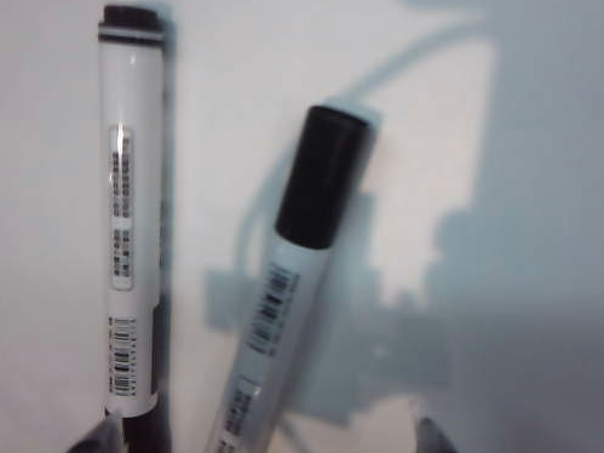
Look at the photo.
(1) is the camera less than 70 mm away from the spot at pixel column 222, row 324
Write 1 for yes and 0 for no.
Solution: 0
(2) From where the camera stands, is the spot at pixel column 72, row 57 or the spot at pixel column 324, row 240 closer?
Solution: the spot at pixel column 324, row 240
(3) what is distance of the spot at pixel column 121, row 319 to the camera
Solution: 152 mm
(4) How much distance separates the camera from the spot at pixel column 562, row 21?
Solution: 109 mm
(5) What distance is the spot at pixel column 591, row 288 from the camera at?
Solution: 117 mm
(6) Depth of the spot at pixel column 442, row 242 from the viewer?
Solution: 128 mm
